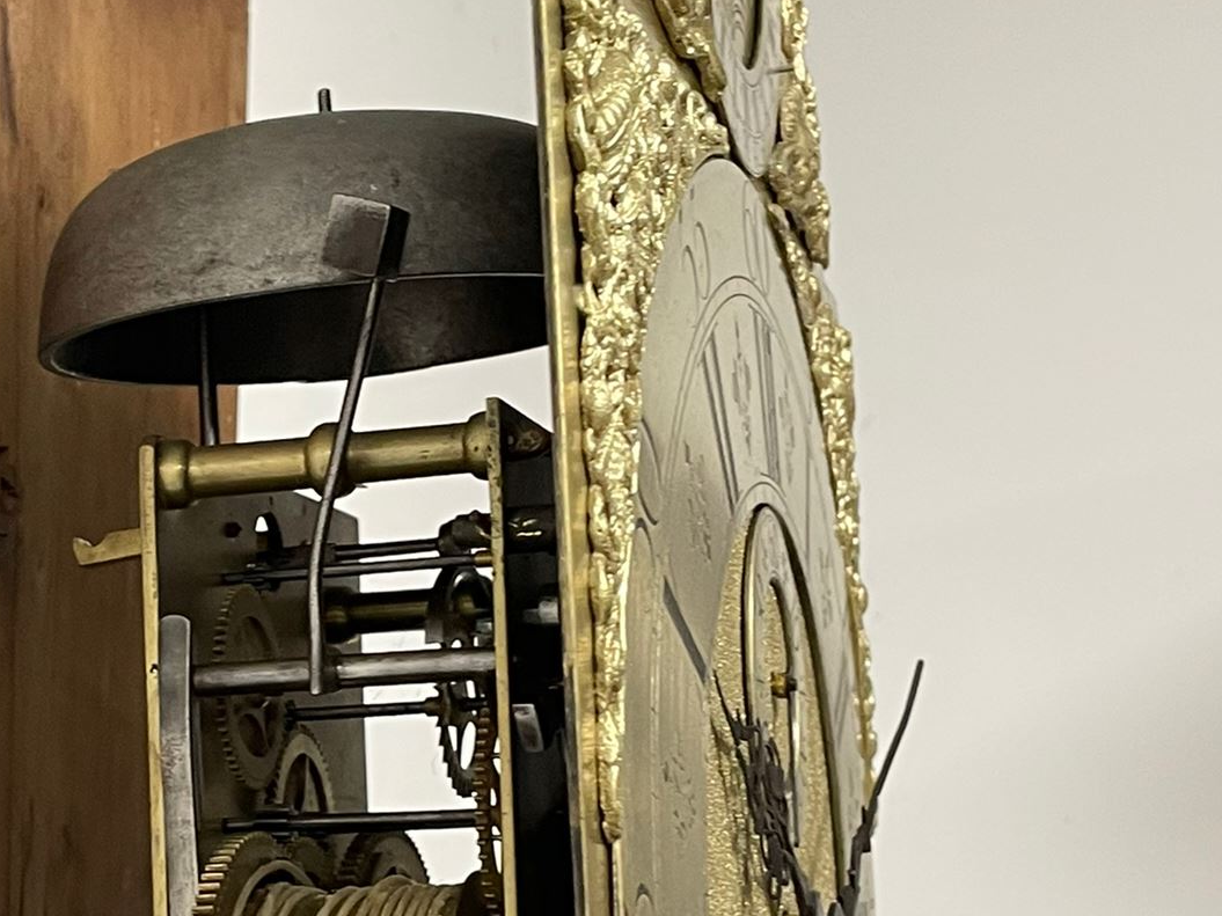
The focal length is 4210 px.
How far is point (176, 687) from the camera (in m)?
0.68
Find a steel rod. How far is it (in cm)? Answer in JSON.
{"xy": [348, 821], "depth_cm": 71.6}
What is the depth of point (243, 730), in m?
0.73
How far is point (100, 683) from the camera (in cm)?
82.0
